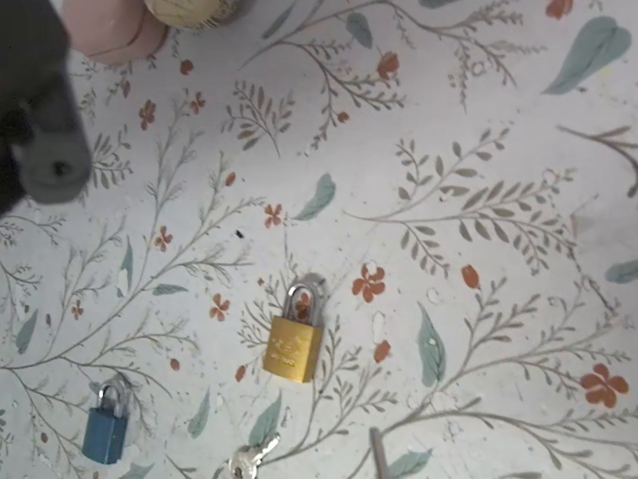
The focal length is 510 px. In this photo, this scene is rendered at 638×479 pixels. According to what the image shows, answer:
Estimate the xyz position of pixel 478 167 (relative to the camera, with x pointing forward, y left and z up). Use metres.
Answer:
(0.204, -0.066, 0.027)

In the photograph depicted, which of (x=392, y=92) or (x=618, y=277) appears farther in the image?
(x=392, y=92)

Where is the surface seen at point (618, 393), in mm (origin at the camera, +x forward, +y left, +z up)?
(154, -102, -48)

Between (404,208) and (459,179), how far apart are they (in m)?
0.027

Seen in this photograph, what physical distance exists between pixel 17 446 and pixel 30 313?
0.275ft

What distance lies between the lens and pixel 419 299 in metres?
0.209

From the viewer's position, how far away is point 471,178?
0.205 meters

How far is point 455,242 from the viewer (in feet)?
0.668

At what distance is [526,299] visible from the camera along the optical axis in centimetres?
18.0

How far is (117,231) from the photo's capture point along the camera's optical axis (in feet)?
1.154

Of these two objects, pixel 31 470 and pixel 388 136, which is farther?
pixel 31 470

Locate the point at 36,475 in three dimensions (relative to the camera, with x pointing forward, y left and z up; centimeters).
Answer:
(35.9, 17.6, -14.4)

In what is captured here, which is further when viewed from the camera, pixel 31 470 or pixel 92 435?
pixel 31 470

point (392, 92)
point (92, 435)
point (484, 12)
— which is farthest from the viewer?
point (92, 435)

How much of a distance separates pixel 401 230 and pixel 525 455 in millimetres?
100

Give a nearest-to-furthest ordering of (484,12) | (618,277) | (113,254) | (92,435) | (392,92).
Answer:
(618,277) → (484,12) → (392,92) → (92,435) → (113,254)

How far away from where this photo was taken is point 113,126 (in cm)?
37.5

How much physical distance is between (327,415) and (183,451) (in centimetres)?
9.6

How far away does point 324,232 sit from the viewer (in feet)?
0.811

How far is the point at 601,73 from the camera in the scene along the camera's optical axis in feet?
0.587

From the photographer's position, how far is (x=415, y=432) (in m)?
0.198

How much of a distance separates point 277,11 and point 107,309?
193mm

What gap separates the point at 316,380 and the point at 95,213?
0.683ft
